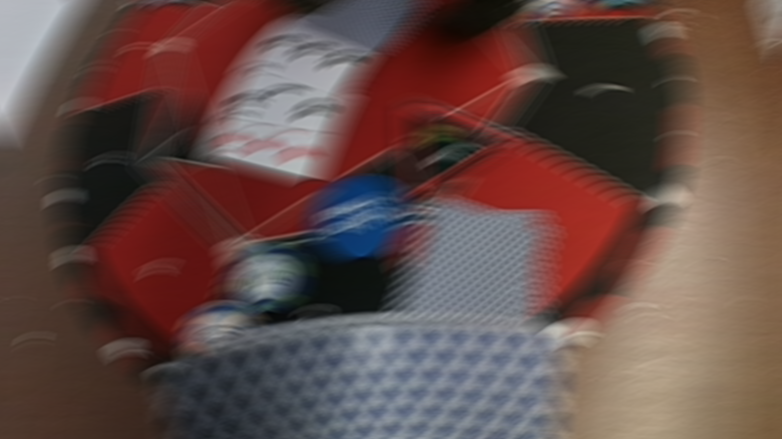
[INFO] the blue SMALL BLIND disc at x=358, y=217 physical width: 5 cm
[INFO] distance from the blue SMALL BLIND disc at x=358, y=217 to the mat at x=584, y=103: 15 cm
